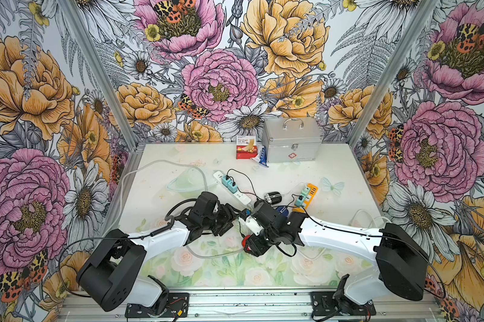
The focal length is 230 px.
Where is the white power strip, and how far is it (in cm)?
(218, 175), 108.1 cm
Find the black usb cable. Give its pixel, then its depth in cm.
(254, 193), 100.9 cm
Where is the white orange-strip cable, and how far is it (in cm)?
(374, 220), 92.0 cm
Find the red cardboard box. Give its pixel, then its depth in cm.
(246, 148), 116.6 cm
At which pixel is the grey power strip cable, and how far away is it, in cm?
(158, 162), 116.4 cm
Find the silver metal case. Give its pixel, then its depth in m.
(284, 140), 1.081 m
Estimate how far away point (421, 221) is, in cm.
82.2
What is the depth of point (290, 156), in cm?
112.9
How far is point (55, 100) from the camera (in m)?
0.722
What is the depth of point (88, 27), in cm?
83.1
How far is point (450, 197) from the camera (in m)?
0.711
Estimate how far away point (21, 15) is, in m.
0.609
